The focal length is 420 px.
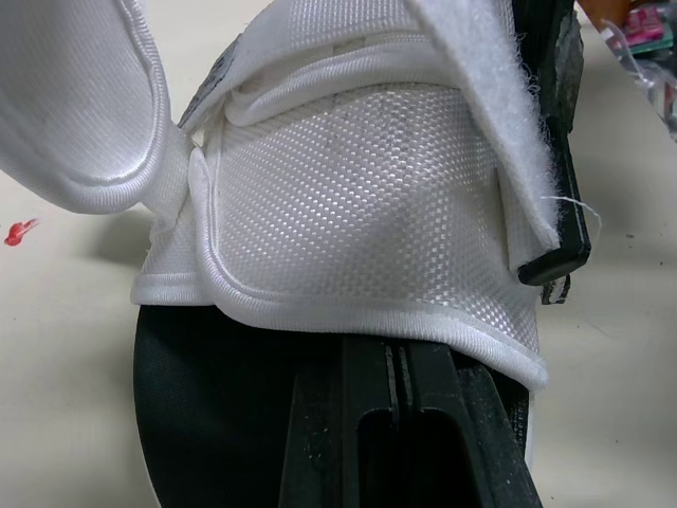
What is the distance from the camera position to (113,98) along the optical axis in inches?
2.97

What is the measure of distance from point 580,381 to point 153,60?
0.397 ft

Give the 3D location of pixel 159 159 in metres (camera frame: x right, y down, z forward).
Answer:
(-0.041, -0.022, 0.093)

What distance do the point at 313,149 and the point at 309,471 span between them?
56mm

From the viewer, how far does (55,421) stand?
0.10 meters

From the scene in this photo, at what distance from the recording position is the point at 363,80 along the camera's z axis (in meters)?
0.08

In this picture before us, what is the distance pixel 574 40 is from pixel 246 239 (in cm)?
8.7

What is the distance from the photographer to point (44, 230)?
0.14 meters

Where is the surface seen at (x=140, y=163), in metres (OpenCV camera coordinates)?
(-0.043, -0.019, 0.088)

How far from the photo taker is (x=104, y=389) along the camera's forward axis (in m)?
0.10

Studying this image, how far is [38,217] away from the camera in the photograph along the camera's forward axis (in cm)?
14.1

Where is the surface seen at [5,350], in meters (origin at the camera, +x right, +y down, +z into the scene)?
(-0.088, 0.025, 0.108)

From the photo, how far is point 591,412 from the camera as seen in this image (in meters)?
0.10

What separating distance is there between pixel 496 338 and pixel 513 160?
0.03 metres

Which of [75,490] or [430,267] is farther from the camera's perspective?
[75,490]

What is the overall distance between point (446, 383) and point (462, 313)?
0.039 feet

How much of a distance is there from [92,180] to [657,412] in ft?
0.43

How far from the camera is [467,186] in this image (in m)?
0.07

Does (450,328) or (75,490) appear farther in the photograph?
(75,490)

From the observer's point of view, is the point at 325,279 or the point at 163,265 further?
the point at 163,265

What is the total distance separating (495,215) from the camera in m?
0.07
